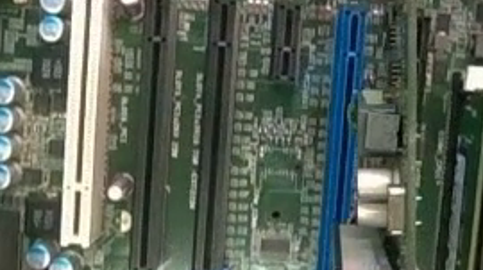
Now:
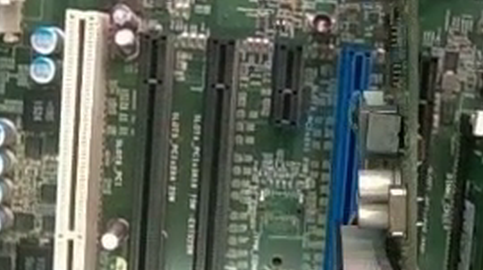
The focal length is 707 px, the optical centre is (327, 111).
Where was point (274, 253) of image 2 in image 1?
[273, 207]
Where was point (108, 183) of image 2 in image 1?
[113, 139]
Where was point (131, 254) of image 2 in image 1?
[135, 208]
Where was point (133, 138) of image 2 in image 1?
[137, 96]
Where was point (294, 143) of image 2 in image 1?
[292, 100]
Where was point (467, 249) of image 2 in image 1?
[458, 201]
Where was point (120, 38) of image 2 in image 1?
out of view
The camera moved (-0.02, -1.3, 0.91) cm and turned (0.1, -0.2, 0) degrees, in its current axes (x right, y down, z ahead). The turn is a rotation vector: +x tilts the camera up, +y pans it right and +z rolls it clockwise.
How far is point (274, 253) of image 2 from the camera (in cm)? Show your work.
Match in image 1: (273, 207)
Lens distortion: small
With the camera's turn undone = (273, 207) rotated by (-0.1, 0.2, 0) degrees = (275, 208)
Disparity in y = 208 - 253 = -45 px
Pixels from centre = 208 - 111 = 97 px
Depth = (focal length * move down - pixels from centre * move ahead) / disparity = (707 * (-1.3) - 97 * 0.91) / (-45) = (-919.1 - 88.27) / (-45) = -1007.37 / (-45) = 22.4 cm
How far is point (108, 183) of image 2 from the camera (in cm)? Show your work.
Match in image 1: (113, 139)
Lens distortion: small
With the camera's turn undone = (113, 139) rotated by (-0.1, 0.2, 0) degrees = (116, 140)
Disparity in y = 140 - 183 = -43 px
Pixels from centre = 140 - 111 = 29 px
Depth = (focal length * move down - pixels from centre * move ahead) / disparity = (707 * (-1.3) - 29 * 0.91) / (-43) = (-919.1 - 26.39) / (-43) = -945.49 / (-43) = 22.0 cm
